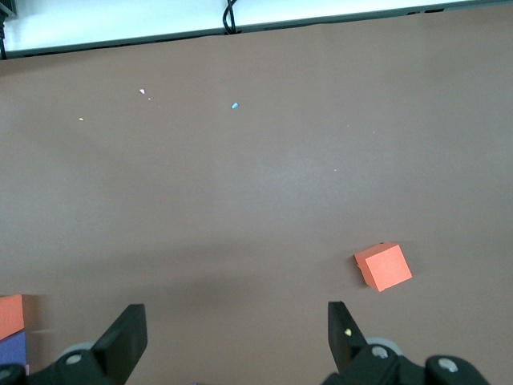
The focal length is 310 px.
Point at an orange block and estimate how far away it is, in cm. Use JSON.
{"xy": [383, 266], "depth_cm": 50.9}
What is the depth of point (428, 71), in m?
0.58
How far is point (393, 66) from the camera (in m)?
0.58
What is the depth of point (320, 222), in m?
0.57
